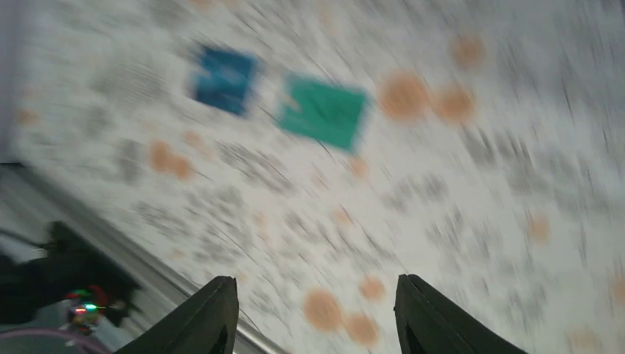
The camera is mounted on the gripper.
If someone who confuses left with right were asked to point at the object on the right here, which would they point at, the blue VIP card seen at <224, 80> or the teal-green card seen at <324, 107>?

The blue VIP card.

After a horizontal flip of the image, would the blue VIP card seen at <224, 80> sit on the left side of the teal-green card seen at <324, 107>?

No.

